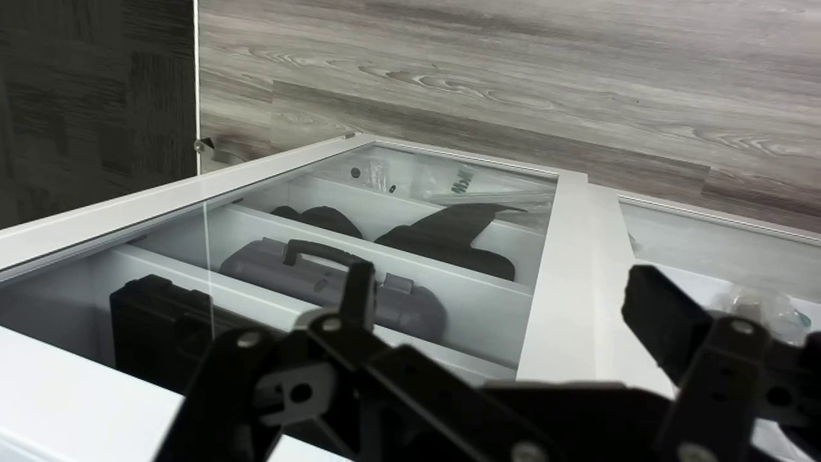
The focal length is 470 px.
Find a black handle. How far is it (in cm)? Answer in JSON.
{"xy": [306, 248], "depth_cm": 70.0}
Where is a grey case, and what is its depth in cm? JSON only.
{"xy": [269, 264], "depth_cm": 69.8}
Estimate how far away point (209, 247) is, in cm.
75.8
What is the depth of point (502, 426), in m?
0.074
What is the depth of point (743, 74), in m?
1.100
